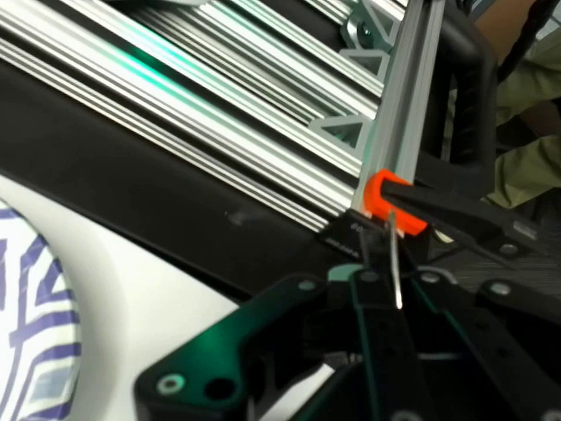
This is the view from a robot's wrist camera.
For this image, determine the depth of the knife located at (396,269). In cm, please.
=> 13.7cm
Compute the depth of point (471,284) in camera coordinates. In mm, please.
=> 1276mm
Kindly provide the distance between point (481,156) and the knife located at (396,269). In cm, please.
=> 21.3cm
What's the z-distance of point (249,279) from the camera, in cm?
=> 23.0cm
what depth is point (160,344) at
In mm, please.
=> 199mm
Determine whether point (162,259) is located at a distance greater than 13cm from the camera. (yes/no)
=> Yes
